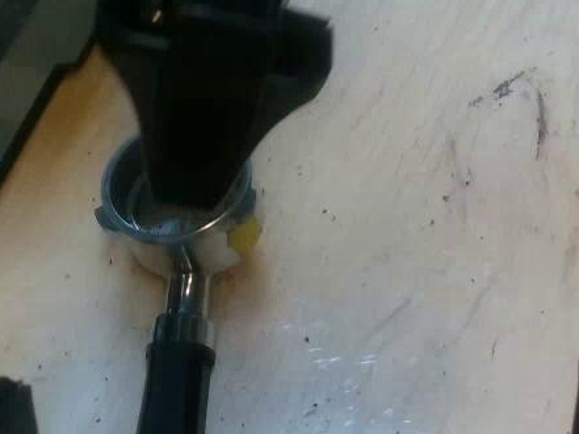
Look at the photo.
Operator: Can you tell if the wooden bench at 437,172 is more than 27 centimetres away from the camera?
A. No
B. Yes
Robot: B. Yes
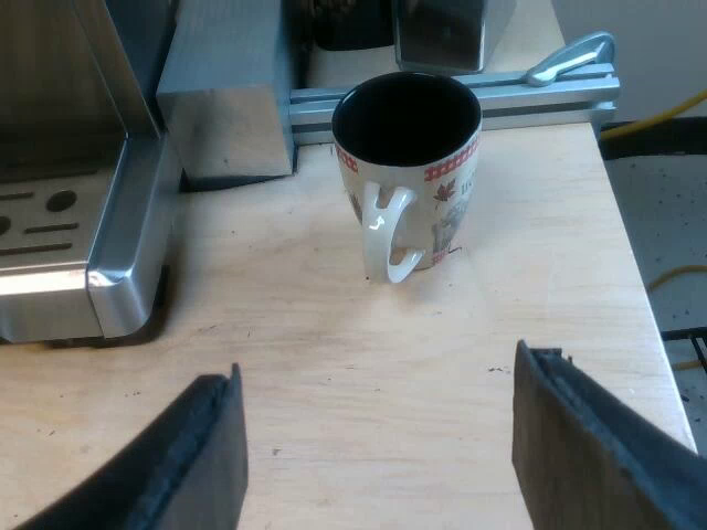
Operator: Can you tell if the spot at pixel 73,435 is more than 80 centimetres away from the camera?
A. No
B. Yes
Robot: A. No
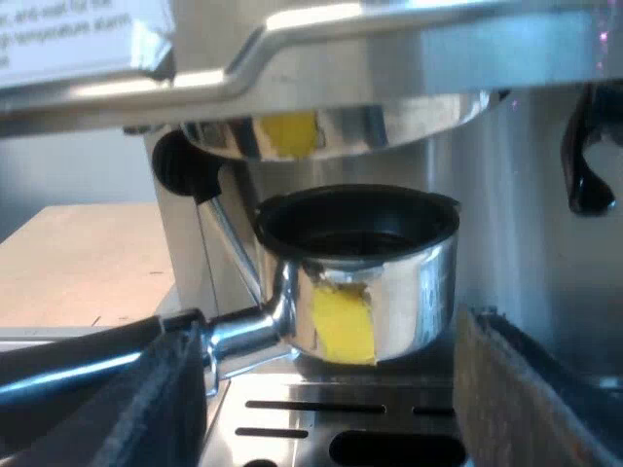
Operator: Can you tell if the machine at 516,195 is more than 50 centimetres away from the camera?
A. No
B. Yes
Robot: A. No
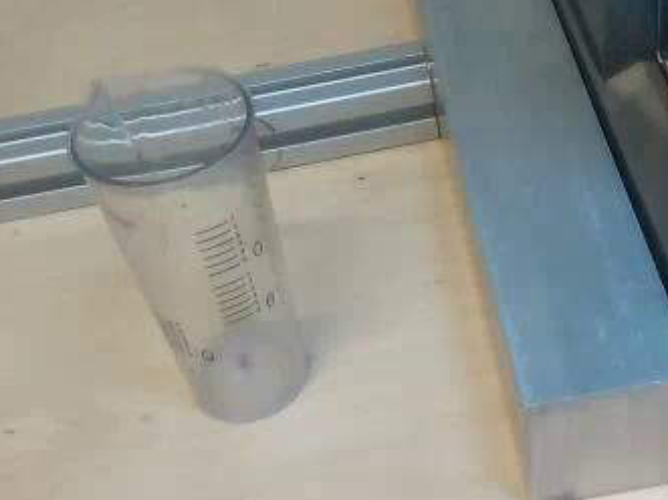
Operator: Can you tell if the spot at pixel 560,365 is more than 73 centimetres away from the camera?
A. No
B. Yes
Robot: A. No
